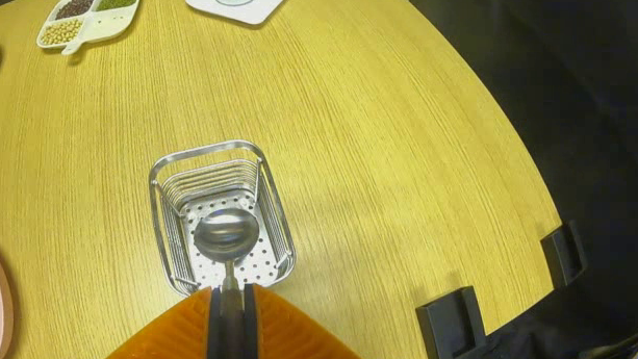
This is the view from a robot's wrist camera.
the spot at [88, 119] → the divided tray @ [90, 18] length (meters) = 0.23
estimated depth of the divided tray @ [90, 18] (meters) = 0.37
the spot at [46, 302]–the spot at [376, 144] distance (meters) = 0.37
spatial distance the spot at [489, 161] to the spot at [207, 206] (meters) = 0.32
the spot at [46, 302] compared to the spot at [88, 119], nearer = spot at [46, 302]
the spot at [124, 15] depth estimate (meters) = 0.38
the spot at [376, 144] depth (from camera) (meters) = 0.35
